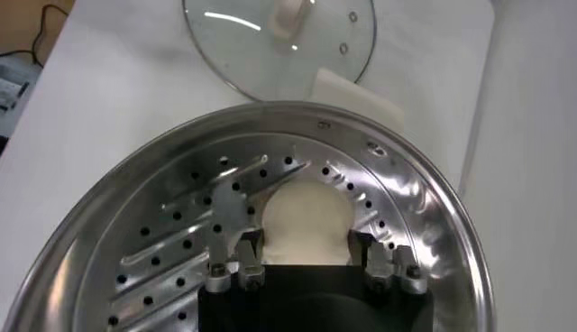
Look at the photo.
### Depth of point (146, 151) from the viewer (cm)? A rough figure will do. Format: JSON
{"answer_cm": 22}

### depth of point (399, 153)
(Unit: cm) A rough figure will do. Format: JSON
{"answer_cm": 24}

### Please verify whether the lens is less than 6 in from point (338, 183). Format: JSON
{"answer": false}

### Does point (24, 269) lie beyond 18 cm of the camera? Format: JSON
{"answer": true}

